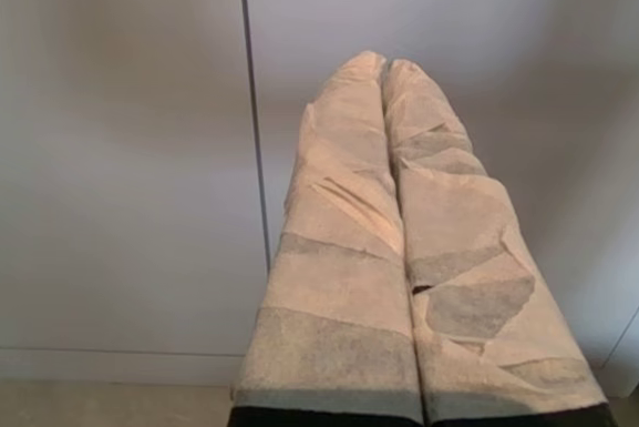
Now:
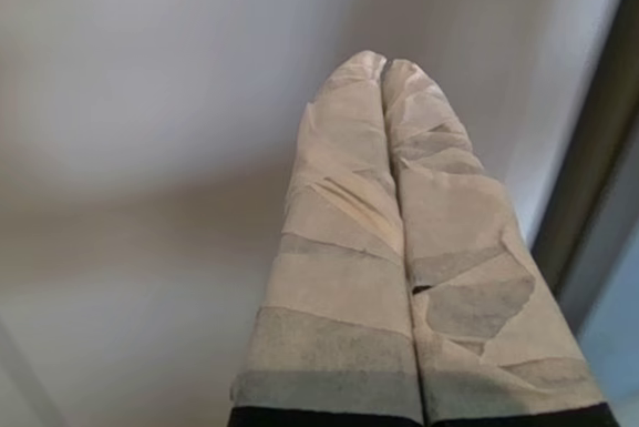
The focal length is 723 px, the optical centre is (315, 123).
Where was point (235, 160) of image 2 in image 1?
[505, 62]
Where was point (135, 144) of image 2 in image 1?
[433, 22]
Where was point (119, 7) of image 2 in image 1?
out of view
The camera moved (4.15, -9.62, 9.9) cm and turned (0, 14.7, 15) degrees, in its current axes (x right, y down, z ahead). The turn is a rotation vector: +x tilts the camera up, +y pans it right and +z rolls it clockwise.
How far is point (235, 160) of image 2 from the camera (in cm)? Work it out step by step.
Match in image 1: (505, 62)
Lens distortion: small
With the camera's turn undone = (505, 62) rotated by (0, -14.7, -15) degrees = (296, 42)
Shift in y = 42 - 160 = -118 px
Pixels from centre = 42 - 123 = -81 px
Depth = (focal length · move down - pixels from centre · move ahead) / shift = (723 · (-9.62) - (-81) · 9.9) / (-118) = (-6955.26 - (-801.9)) / (-118) = -6153.36 / (-118) = 52.1 cm
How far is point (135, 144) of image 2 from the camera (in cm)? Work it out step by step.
Match in image 1: (433, 22)
Lens distortion: small
With the camera's turn undone = (433, 22) rotated by (0, -14.7, -15) degrees = (218, 20)
Shift in y = 20 - 144 = -124 px
Pixels from centre = 20 - 123 = -103 px
Depth = (focal length · move down - pixels from centre · move ahead) / shift = (723 · (-9.62) - (-103) · 9.9) / (-124) = (-6955.26 - (-1019.7)) / (-124) = -5935.56 / (-124) = 47.9 cm
